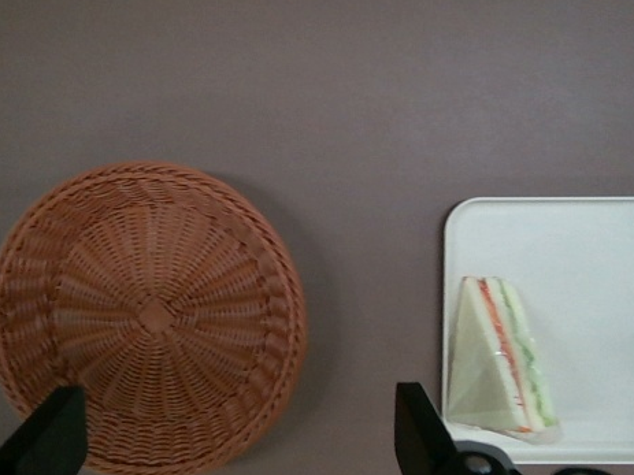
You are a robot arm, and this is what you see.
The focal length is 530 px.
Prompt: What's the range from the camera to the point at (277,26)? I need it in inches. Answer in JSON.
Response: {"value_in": 19.8}

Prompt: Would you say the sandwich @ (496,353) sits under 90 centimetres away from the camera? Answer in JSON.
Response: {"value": true}

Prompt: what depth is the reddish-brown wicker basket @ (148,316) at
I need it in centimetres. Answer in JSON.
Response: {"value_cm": 52.2}

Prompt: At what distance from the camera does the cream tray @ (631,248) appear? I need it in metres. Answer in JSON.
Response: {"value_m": 0.520}

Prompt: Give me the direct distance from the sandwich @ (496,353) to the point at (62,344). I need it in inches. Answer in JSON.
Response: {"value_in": 16.7}

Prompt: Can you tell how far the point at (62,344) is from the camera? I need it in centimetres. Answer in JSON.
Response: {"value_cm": 52.4}

